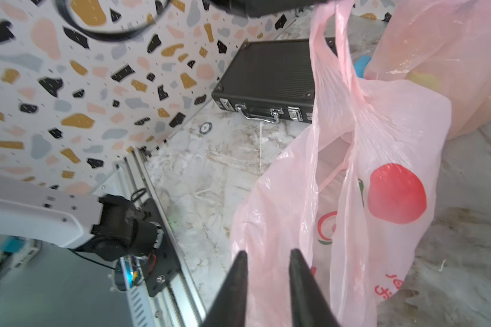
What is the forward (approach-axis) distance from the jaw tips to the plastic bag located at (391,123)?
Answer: The along-axis distance from the fingertips to the plastic bag located at (391,123) works out to 108 mm.
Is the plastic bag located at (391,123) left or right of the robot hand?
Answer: To line up with the plastic bag located at (391,123), the gripper must shift right.
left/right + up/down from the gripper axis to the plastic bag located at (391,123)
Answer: To line the gripper up with the plastic bag located at (391,123) in its own frame, it should move 107 mm to the right and 24 mm up.
